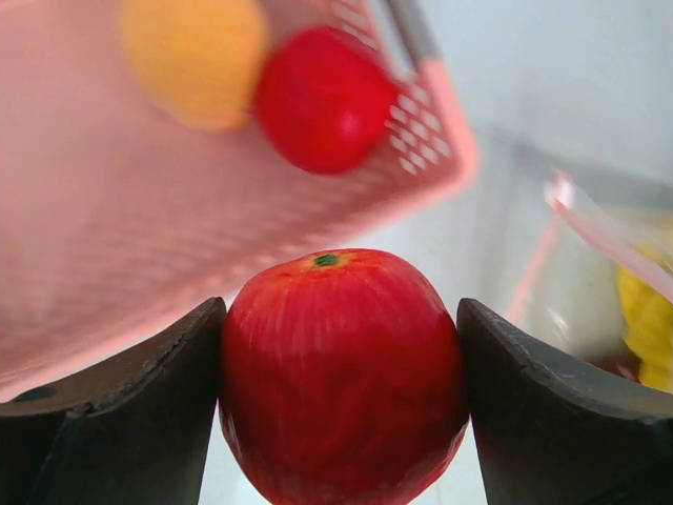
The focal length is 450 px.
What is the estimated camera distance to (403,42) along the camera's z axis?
22.7 centimetres

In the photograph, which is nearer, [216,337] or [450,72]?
[216,337]

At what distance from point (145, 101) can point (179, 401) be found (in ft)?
0.742

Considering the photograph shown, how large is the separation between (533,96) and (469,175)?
14.8cm

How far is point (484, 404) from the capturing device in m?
0.115

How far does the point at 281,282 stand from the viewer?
0.391 feet

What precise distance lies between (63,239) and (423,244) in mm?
221

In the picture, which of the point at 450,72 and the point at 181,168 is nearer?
the point at 181,168

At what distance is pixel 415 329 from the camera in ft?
0.359

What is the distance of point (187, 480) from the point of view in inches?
4.14

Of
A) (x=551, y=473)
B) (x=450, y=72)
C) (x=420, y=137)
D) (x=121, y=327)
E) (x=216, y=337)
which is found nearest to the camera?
(x=551, y=473)

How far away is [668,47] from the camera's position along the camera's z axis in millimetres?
346

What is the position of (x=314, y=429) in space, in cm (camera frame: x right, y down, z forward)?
(-0.5, 3.8, 9.7)

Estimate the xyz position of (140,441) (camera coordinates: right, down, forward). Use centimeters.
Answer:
(-3.5, 3.4, 8.2)

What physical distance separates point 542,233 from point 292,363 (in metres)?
0.278

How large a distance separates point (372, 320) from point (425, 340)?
0.015 metres

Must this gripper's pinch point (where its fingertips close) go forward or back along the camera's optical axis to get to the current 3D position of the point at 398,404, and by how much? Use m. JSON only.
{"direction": "back", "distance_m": 0.048}

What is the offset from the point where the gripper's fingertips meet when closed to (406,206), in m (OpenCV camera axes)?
(0.031, -0.041, 0.072)

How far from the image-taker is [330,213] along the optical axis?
0.955 ft

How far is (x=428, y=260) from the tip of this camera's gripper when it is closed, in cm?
17.1

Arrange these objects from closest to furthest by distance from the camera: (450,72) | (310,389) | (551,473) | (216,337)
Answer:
(551,473)
(310,389)
(216,337)
(450,72)

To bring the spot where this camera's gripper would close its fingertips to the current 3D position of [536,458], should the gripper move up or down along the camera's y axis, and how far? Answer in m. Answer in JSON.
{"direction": "down", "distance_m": 0.021}

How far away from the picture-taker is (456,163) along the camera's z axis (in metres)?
0.224

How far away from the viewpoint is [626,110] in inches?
13.32

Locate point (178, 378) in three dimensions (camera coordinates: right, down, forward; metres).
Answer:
(-0.034, 0.027, 0.099)

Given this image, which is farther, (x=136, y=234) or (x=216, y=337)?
(x=136, y=234)
